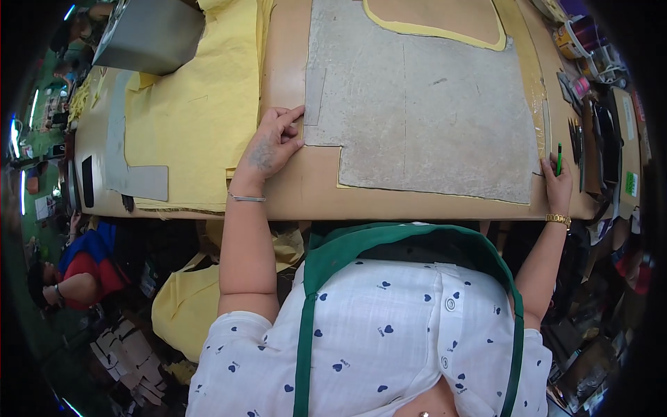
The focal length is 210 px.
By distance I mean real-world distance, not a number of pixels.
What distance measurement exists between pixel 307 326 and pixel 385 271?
8.5cm

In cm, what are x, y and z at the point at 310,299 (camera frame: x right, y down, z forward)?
(-1.8, 7.5, 17.2)

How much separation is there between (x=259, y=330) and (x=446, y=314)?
0.599 feet

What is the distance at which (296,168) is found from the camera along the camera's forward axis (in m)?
0.327

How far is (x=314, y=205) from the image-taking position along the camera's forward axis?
33.3cm

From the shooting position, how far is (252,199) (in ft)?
0.867

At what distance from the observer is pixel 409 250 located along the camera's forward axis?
24.1 centimetres

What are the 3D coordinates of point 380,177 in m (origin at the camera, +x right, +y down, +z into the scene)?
(0.071, -0.052, 0.303)

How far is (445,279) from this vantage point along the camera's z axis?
0.562 feet

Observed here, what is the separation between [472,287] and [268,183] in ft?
1.051

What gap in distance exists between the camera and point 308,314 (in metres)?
0.160

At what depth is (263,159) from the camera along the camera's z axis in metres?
0.255

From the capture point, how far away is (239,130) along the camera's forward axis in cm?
30.1

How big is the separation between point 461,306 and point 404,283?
5.9cm

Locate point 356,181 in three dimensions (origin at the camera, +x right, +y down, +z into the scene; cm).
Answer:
(3.7, -4.5, 31.0)

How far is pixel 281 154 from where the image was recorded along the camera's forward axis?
0.273 m
